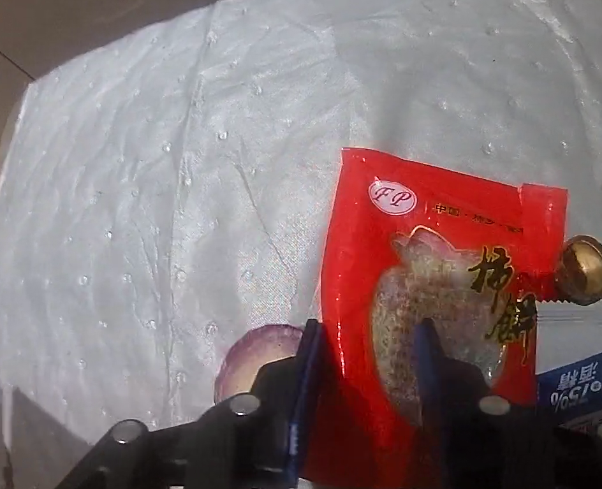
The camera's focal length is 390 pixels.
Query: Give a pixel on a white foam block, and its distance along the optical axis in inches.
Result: Not in view.
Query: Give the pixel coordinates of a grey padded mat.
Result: <178, 165>
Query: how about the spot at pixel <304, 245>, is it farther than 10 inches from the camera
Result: No.
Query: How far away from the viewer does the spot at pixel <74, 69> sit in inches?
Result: 9.7
